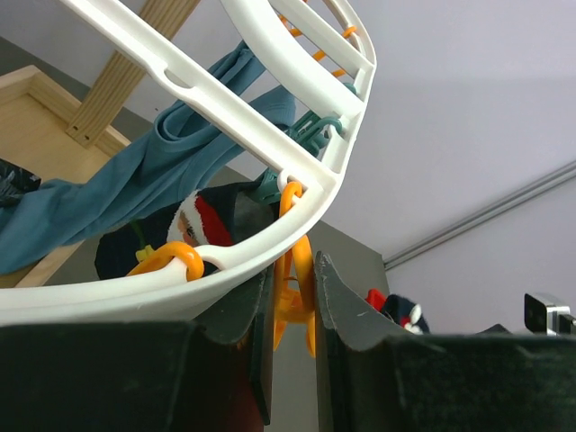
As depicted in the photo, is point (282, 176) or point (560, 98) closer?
point (282, 176)

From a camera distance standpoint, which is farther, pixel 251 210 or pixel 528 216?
pixel 528 216

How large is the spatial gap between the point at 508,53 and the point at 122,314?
0.79 meters

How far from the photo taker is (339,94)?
0.18 meters

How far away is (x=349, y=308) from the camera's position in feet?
0.29

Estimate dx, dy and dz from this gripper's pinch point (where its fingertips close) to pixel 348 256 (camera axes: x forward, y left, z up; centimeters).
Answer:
(88.1, -16.3, -9.9)

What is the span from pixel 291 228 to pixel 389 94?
677 millimetres

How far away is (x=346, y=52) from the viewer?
254mm

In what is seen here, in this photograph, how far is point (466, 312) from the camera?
940mm

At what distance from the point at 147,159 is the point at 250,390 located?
1.236ft

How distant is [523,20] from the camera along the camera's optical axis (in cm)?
60.9

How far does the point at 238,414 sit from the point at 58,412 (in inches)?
1.52

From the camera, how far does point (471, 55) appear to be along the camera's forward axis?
654 mm

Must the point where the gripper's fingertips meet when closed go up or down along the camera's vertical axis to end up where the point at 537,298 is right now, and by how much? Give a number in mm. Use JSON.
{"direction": "down", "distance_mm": 67}

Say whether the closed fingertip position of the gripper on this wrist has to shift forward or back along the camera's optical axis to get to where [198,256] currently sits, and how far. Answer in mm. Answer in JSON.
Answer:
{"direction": "back", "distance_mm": 49}

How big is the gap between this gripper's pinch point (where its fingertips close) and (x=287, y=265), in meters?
0.02

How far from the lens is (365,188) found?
3.051 ft

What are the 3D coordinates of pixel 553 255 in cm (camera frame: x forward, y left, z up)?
(83.5, -62.8, -9.3)

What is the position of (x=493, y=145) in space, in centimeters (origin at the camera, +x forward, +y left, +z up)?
(82.1, -47.3, 16.8)

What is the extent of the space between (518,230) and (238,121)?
1001 mm

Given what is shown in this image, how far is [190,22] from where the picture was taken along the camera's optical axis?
1.983ft

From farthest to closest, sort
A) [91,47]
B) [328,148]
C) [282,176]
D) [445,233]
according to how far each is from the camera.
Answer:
1. [445,233]
2. [91,47]
3. [328,148]
4. [282,176]

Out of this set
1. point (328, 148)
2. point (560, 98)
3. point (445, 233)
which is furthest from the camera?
point (445, 233)

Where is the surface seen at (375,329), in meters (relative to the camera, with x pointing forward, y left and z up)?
(0.073, -0.017, -0.023)

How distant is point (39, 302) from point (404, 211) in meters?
1.00

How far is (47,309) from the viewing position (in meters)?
0.08

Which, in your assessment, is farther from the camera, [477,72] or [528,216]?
[528,216]
